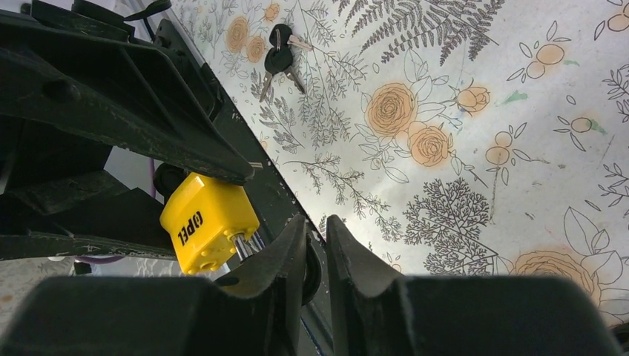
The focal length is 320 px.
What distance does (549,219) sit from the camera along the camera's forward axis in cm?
17.5

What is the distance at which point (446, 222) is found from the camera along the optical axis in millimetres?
210

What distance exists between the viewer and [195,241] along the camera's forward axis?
5.75 inches

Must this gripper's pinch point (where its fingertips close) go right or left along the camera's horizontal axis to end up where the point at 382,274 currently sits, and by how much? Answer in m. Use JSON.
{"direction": "right", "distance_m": 0.017}

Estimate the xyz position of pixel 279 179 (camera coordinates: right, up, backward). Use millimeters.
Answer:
(-37, 2, -308)

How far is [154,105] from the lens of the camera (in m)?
0.136

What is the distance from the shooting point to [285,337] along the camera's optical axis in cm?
7.3

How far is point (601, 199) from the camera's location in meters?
0.162

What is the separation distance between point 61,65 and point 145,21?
448 mm

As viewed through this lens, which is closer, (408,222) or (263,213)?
(408,222)

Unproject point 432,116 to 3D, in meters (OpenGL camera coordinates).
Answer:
(0.078, 0.044, -0.217)

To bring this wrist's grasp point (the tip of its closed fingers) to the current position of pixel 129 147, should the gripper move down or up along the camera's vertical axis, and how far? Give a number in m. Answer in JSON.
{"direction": "up", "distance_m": 0.031}

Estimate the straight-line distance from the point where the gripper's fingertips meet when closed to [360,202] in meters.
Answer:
0.107

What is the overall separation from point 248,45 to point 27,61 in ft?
0.882

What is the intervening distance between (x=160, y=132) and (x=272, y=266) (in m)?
0.079

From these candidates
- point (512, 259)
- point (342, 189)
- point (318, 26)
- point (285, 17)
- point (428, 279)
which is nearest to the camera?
point (428, 279)

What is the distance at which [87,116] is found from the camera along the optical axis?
11.1 cm

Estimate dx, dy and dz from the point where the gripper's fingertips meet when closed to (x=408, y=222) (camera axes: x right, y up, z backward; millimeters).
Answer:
(65, -11, -77)

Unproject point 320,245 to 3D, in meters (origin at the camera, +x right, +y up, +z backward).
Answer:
(0.003, -0.055, -0.274)

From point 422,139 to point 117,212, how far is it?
0.623 feet

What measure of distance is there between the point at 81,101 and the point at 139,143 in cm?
2.3

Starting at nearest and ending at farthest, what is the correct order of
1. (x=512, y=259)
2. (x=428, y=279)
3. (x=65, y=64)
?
(x=428, y=279) < (x=65, y=64) < (x=512, y=259)

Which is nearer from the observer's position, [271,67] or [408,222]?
[408,222]

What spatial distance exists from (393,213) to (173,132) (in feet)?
0.520

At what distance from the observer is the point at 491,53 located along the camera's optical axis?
195mm

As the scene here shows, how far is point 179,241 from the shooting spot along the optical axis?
15.5 centimetres

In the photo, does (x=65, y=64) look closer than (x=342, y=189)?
Yes
